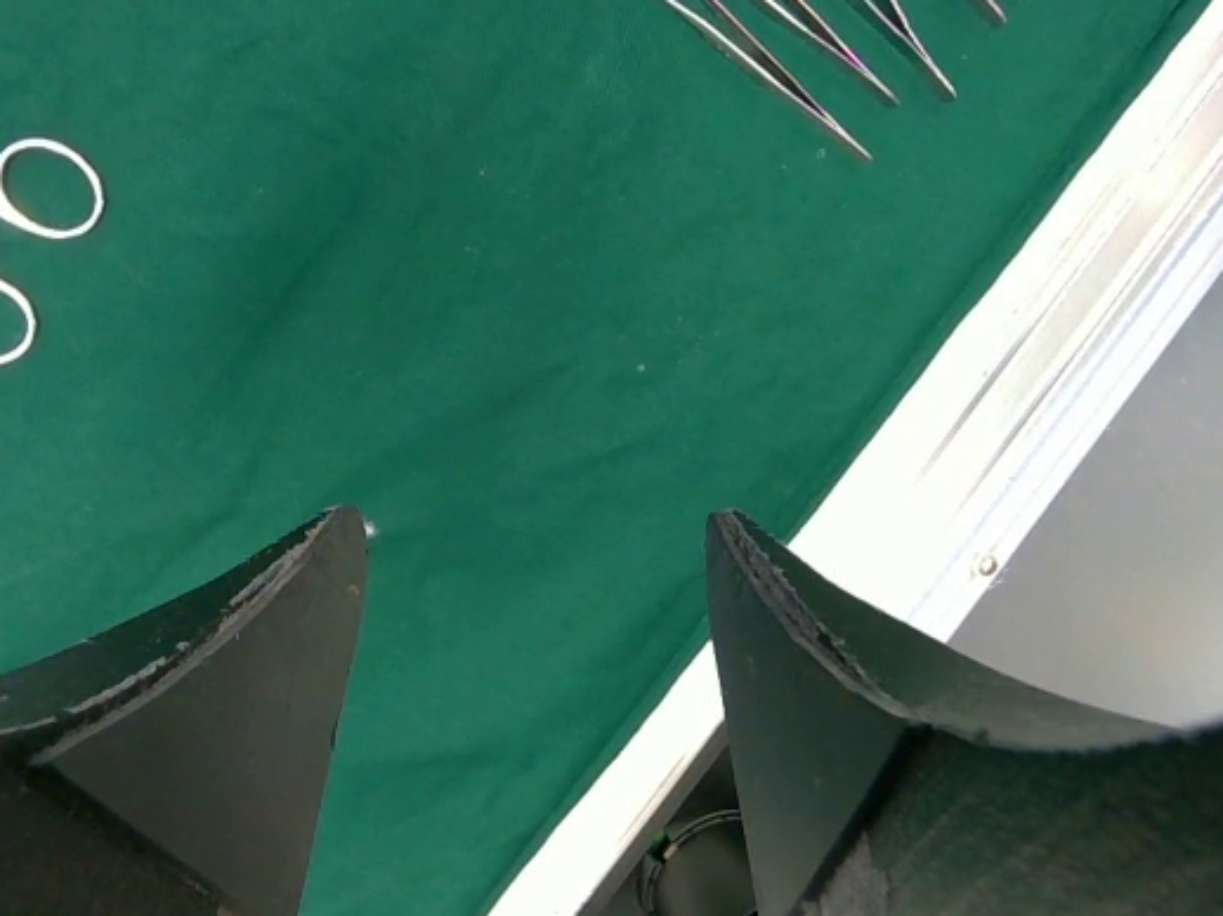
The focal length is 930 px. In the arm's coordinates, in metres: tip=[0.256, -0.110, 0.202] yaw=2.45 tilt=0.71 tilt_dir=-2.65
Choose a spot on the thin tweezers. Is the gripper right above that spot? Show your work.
Thin tweezers: at (740, 46)
Going straight down, the gripper lands at: (395, 351)
Offset right in the image ≈ 0.127 m
Offset up in the image ≈ 0.105 m
Image right, in the arm's axes = (cos(yaw), sin(yaw)) = (cos(2.45), sin(2.45)) = (-0.770, 0.638)
Image up, in the arm's axes = (-sin(yaw), cos(yaw)) = (-0.638, -0.770)
Move = offset right · image right + offset up · image up = 0.127 · (-0.770, 0.638) + 0.105 · (-0.638, -0.770) = (-0.165, 0.000) m
Goal = tip + move = (0.256, -0.110) + (-0.165, 0.000) = (0.091, -0.110) m
Length of the move = √((-0.165)² + 0.000²) = 0.165 m
Lined up (within 0.02 m)? 0.165 ≥ 0.02, so no
